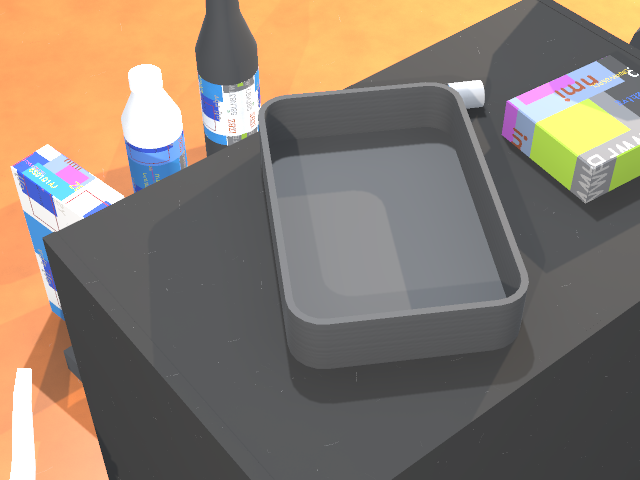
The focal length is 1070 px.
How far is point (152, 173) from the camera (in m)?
1.01
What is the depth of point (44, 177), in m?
0.84
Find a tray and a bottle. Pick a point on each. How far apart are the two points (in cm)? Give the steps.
Tray: at (386, 227), depth ≈ 64.3 cm
Bottle: at (152, 129), depth ≈ 97.5 cm
Difference in the image plane ≈ 21.5 cm
Depth difference = 97.5 - 64.3 = 33.2 cm
Distance = √(difference in the image plane² + depth difference²) = √(21.5² + 33.2²) = 39.6 cm
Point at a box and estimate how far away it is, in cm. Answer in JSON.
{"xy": [581, 127], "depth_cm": 66.7}
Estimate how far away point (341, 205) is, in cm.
65.7
